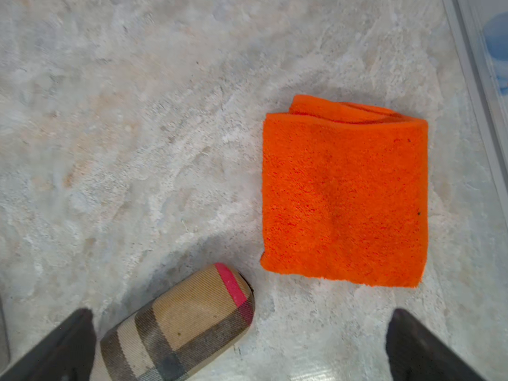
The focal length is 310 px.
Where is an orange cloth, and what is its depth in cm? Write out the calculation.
Location: (344, 154)
Edges: (262, 189), (426, 192)
Span in pixels = sqrt((426 - 262)^2 + (192 - 189)^2) = 164 px
True span ≈ 14.3 cm
Distance from the camera = focal length * true span / span in pixels = 310 * 14.3 / 164 = 27.0 cm
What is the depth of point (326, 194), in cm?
26.0
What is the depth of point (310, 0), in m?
0.32
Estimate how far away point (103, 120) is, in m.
0.32
